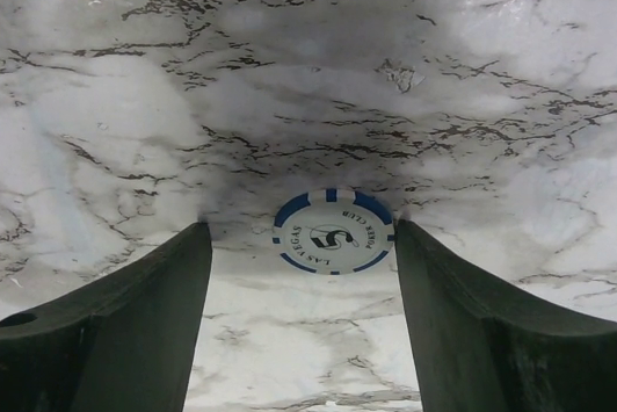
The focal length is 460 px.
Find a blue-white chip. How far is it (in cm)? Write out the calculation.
Pixel: (327, 231)
Edge pixels: (274, 232), (393, 232)
Size in pixels = 393 - 274 = 119 px
Real size ≈ 3.8 cm
Depth = focal length · real size / size in pixels = 460 · 3.8 / 119 = 14.7 cm
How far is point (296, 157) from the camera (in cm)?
13.0
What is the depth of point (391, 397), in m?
0.241
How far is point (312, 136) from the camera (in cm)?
12.4
